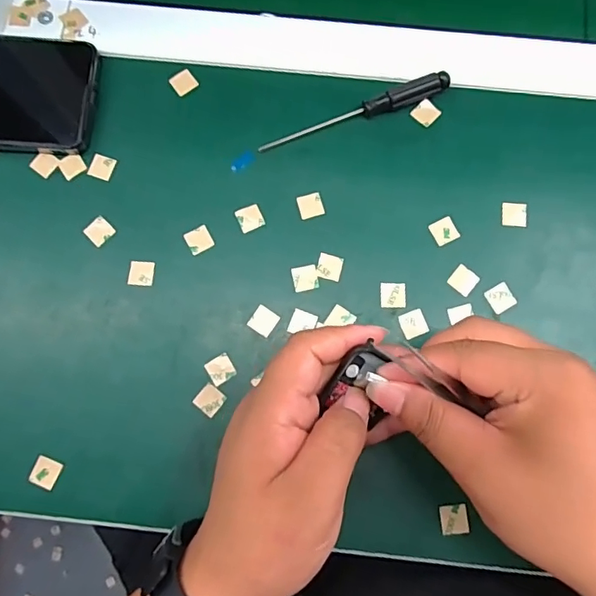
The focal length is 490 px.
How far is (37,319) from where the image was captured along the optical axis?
12.33 inches

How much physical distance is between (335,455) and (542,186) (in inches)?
8.75

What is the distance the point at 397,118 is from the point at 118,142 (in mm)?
190

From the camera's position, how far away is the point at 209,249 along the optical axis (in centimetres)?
31.8

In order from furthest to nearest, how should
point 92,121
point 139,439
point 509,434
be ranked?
point 92,121 → point 139,439 → point 509,434

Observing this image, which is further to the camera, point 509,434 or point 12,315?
point 12,315

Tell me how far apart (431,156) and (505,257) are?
8.2 centimetres

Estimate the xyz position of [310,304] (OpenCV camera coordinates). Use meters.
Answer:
(0.008, 0.004, 0.310)

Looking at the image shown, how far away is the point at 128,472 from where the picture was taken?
30.1 centimetres

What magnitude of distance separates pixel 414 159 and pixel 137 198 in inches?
7.31

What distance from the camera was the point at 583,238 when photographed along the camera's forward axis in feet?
1.013

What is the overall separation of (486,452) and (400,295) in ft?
0.391

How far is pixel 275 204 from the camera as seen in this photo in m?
0.320

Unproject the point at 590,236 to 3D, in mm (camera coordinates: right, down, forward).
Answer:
(188, -40, 309)

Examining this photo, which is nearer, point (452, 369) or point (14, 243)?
point (452, 369)

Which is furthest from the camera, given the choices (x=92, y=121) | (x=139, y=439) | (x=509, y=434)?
(x=92, y=121)

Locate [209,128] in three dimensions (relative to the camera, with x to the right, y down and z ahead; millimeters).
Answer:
(-60, -115, 332)

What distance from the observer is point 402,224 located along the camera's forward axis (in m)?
0.316

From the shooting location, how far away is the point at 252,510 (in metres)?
0.221

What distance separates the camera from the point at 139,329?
0.312 meters

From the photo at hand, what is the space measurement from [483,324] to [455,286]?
0.223ft

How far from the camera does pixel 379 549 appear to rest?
0.963ft
